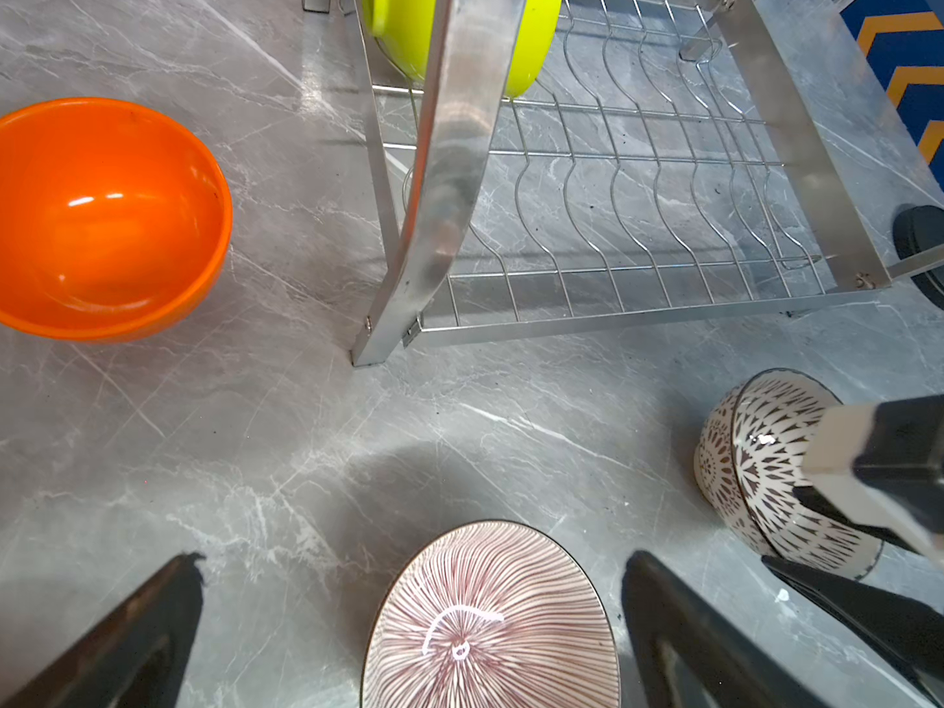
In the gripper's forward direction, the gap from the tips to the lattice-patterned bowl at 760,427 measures 17.3cm.
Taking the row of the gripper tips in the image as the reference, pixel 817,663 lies below it.
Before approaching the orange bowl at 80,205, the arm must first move 16.5cm to the left and 4.2cm up.
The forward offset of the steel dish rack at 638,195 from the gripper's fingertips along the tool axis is 31.2cm.
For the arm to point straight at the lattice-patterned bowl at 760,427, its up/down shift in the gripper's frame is 10.1cm down.
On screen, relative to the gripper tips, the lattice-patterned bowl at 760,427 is higher.
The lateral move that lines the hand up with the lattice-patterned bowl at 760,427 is 23.4cm to the right.
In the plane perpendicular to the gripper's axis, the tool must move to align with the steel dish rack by 18.8cm to the right and 1.7cm up.
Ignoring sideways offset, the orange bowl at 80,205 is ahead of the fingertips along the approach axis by 15.6cm.
